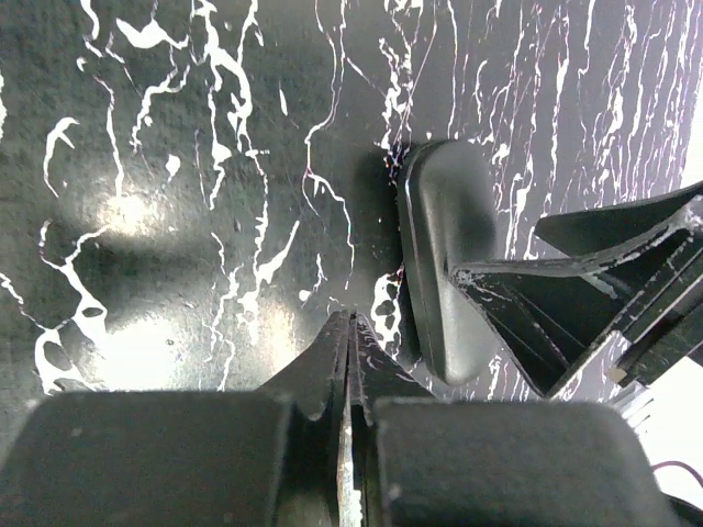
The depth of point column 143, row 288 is 7 inches.
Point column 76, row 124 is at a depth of 6 inches.
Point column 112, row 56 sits 6 inches from the camera.
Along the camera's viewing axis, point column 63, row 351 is 6 inches out.
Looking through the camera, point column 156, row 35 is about 6 inches away.
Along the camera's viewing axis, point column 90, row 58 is 6 inches out.
